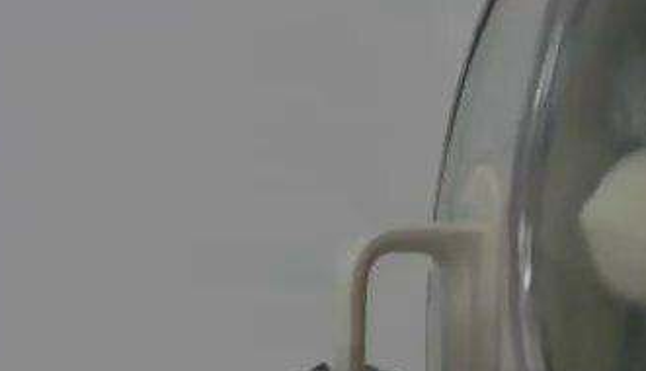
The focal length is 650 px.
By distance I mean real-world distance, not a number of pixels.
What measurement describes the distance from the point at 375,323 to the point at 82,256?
23.7cm

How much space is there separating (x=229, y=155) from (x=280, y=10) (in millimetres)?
118

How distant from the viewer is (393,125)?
0.504 meters

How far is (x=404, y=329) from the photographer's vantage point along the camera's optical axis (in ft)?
1.616

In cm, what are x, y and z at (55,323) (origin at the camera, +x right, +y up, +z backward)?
(-21.0, -10.8, -49.6)

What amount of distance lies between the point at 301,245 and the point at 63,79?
231 millimetres

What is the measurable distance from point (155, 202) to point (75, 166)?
0.233 ft

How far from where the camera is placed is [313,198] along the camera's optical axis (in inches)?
20.26

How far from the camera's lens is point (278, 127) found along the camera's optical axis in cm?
50.9

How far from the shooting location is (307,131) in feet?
1.667

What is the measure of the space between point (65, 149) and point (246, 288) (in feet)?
0.605

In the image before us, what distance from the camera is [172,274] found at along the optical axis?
19.90 inches

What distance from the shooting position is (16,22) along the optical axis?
51.0cm

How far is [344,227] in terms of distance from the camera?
511 mm

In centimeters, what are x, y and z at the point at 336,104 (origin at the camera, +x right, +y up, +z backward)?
(1.0, 6.1, -50.1)

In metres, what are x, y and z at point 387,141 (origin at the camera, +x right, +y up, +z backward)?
(0.050, 0.034, -0.506)

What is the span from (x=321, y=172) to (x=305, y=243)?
57mm

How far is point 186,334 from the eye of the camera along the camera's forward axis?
1.629 feet
